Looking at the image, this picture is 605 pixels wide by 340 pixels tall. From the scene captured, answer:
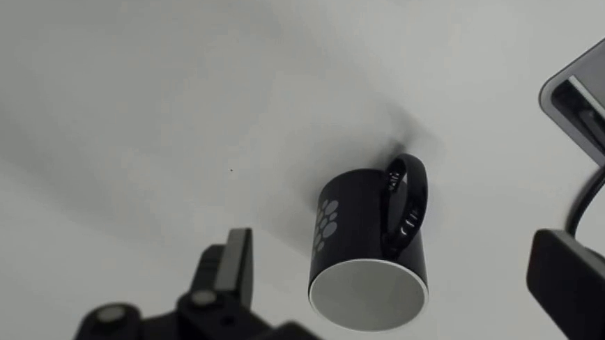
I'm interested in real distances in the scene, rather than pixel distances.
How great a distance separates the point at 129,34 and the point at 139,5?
24 mm

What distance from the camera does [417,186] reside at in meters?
0.335

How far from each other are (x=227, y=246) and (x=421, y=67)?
0.258 metres

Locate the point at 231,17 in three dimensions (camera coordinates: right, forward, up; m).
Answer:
(-0.049, 0.350, 0.104)

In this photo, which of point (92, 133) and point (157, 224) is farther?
point (157, 224)

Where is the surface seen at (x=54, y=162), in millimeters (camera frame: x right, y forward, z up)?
(-215, 441, 6)

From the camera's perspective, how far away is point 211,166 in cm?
43.0

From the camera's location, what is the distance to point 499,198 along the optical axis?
427 millimetres

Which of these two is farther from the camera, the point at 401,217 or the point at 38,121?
the point at 38,121

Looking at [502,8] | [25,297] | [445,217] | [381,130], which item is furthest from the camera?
[25,297]

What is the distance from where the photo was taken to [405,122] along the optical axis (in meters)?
0.389

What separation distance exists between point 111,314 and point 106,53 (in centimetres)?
31.2

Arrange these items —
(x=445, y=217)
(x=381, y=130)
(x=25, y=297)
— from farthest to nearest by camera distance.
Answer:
(x=25, y=297) → (x=445, y=217) → (x=381, y=130)

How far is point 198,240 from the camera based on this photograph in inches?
19.15

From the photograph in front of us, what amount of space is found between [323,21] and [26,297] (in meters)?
0.461

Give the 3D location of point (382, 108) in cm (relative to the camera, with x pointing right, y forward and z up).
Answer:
(5.9, 38.3, 4.6)

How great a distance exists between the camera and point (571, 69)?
35.3cm

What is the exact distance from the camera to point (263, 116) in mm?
396

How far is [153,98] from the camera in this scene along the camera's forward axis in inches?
15.52

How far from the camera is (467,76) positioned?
0.362m

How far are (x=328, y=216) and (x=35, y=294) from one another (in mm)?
375

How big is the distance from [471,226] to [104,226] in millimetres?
339

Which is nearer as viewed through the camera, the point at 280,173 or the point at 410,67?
the point at 410,67
